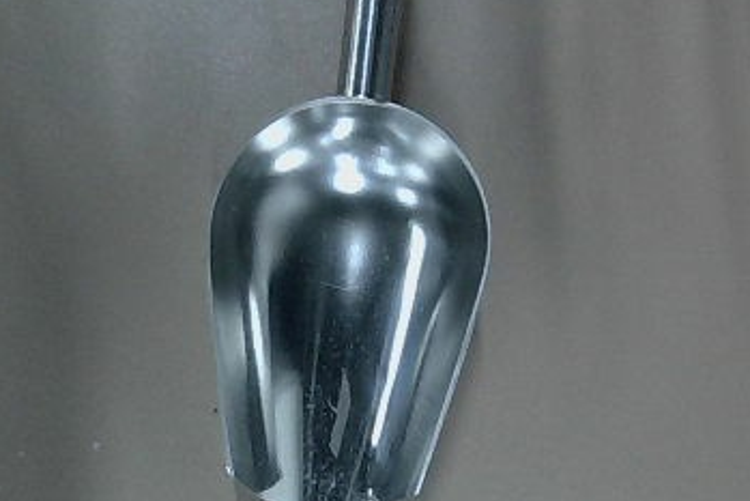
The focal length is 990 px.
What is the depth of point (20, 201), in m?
0.37
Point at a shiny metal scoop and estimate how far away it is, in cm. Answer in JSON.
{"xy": [347, 332], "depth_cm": 34.6}
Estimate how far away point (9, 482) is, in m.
0.36
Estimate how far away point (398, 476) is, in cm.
35.8
